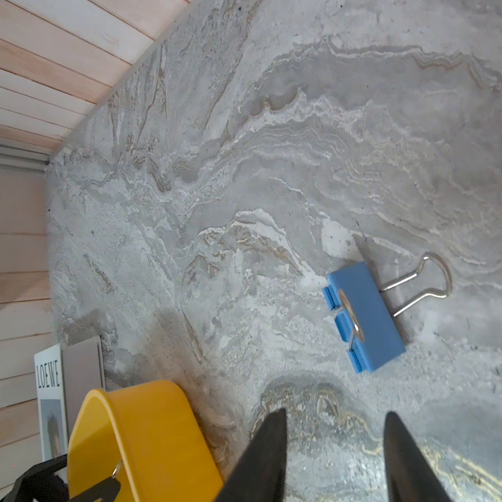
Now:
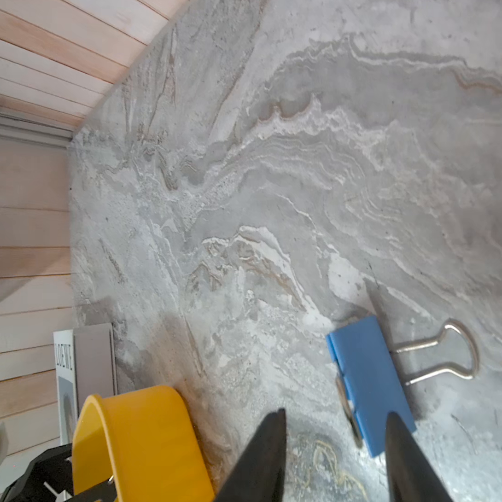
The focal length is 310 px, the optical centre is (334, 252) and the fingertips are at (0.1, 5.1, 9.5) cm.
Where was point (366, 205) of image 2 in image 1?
[351, 173]
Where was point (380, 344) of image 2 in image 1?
[371, 285]
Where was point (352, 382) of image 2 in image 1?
[350, 313]
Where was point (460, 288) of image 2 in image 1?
[432, 226]
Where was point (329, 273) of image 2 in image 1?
[322, 236]
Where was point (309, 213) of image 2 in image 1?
[301, 188]
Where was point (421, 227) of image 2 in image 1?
[397, 182]
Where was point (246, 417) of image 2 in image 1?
[250, 389]
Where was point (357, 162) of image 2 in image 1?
[341, 138]
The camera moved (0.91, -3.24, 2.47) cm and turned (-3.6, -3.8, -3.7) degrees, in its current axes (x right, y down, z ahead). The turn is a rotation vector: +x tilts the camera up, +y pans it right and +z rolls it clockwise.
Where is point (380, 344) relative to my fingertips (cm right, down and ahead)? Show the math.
Match in image 1: (371, 285)
Lens distortion: small
With the camera's turn undone = (371, 285) rotated by (3.6, 3.8, 3.7) degrees = (390, 269)
Disparity in y = 269 − 344 = -75 px
Pixels from centre = 269 − 252 = 17 px
Depth = (focal length × move down − pixels from centre × move ahead) ÷ disparity = (310 × (-3.24) − 17 × 2.47) ÷ (-75) = (-1004.4 − 41.99) ÷ (-75) = -1046.39 ÷ (-75) = 14.0 cm
Right of the camera ≈ 2.1 cm
Down from the camera ≈ 3.9 cm
Offset = (right, down, depth) − fingertips = (2.1, 3.9, 14.0) − (0.1, 5.1, 9.5) = (2.0, -1.2, 4.5) cm
Between the fingers? no
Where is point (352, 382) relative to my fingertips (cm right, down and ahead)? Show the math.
Match in image 1: (350, 313)
Lens distortion: small
With the camera's turn undone = (350, 313) rotated by (3.6, 3.8, 3.7) degrees = (367, 295)
Disparity in y = 295 − 382 = -87 px
Pixels from centre = 295 − 252 = 43 px
Depth = (focal length × move down − pixels from centre × move ahead) ÷ disparity = (310 × (-3.24) − 43 × 2.47) ÷ (-87) = (-1004.4 − 106.21) ÷ (-87) = -1110.61 ÷ (-87) = 12.8 cm
Right of the camera ≈ 0.7 cm
Down from the camera ≈ 5.1 cm
Offset = (right, down, depth) − fingertips = (0.7, 5.1, 12.8) − (0.1, 5.1, 9.5) = (0.6, 0.0, 3.3) cm
Between the fingers? no
